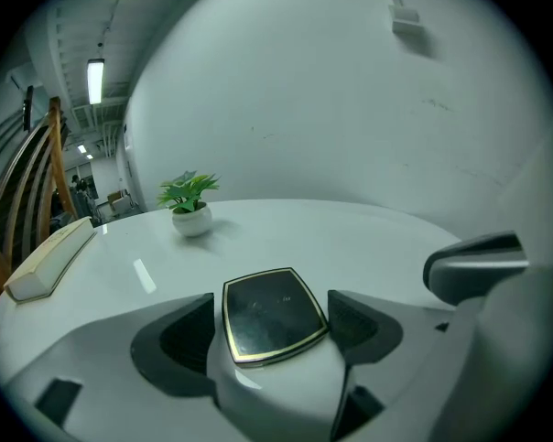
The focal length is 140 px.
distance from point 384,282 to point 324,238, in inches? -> around 4.2in
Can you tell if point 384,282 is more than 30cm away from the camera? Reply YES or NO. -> NO
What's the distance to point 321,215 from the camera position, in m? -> around 0.297m
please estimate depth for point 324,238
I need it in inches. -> around 8.4in
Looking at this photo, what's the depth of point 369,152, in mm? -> around 331mm
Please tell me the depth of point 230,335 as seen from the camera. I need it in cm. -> around 7.4cm
